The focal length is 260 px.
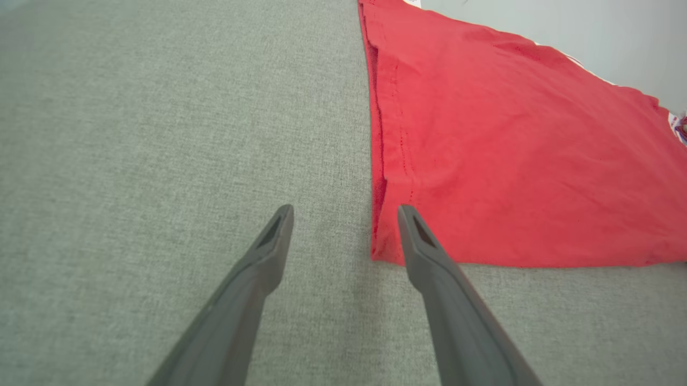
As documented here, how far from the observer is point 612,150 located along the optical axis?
0.694 ft

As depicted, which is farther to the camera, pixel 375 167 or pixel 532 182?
pixel 532 182

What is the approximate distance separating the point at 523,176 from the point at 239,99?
7.06 inches

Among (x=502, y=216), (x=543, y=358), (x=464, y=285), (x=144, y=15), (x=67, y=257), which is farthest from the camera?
(x=144, y=15)

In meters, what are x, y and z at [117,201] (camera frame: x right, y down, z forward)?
(-0.094, 0.007, 0.107)

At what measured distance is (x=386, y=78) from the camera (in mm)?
183

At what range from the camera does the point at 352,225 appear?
12.2 cm

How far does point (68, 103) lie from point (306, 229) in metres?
0.138

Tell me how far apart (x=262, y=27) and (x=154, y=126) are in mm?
118

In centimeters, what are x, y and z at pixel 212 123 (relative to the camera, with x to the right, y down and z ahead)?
(-6.7, -3.3, 13.5)

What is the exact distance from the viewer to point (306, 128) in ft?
0.479

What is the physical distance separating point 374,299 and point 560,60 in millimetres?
361

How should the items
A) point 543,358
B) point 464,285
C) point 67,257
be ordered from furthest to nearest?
point 543,358 → point 67,257 → point 464,285

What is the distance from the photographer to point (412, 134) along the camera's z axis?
15.8cm

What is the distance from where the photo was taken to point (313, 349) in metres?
0.096

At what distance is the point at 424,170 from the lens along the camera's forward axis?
145 mm

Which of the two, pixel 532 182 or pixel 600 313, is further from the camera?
pixel 532 182

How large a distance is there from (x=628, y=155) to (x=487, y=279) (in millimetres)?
213

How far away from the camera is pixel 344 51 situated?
19.7cm

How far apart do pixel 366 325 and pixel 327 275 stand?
0.082 ft

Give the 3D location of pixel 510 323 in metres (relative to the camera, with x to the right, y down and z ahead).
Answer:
(0.078, 0.064, 0.118)

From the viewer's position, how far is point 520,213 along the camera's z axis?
14.9cm

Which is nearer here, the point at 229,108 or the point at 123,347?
the point at 123,347
